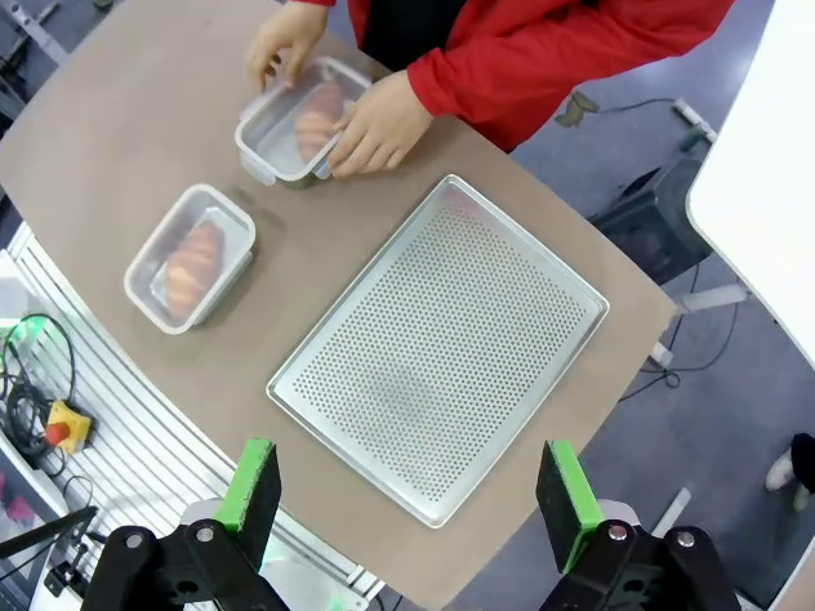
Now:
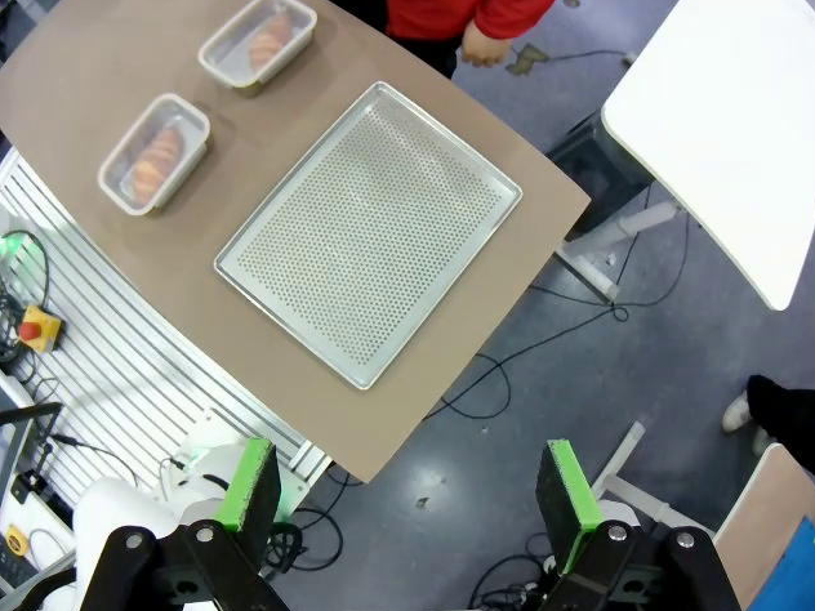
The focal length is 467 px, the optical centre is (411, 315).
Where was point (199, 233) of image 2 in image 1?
[246, 352]
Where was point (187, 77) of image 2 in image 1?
[222, 157]
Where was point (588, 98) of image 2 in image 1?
[639, 151]
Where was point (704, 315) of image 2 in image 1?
[752, 375]
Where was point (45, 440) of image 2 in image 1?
[80, 539]
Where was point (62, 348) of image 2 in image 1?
[94, 447]
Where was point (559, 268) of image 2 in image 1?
hidden
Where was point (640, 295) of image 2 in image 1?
[691, 359]
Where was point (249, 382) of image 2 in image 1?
[309, 516]
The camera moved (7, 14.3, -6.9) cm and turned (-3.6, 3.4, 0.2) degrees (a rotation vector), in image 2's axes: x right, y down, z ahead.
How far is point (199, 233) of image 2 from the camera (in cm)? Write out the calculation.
Match in image 1: (246, 352)
Lens distortion: too large to triangulate
Depth ≈ 68.0 cm
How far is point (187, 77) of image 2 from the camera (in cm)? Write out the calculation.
Match in image 1: (222, 157)
Lens distortion: too large to triangulate
Depth ≈ 68.5 cm
